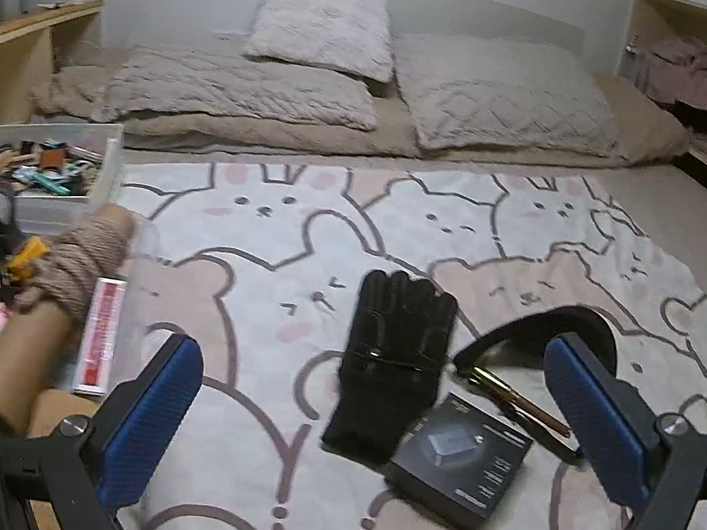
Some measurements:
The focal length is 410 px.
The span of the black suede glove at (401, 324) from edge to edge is 10.6 cm.
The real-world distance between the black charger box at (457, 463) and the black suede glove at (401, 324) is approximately 19.3 cm.
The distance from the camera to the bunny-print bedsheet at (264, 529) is 27.0 cm.
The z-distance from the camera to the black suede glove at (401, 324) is 47.4 cm.
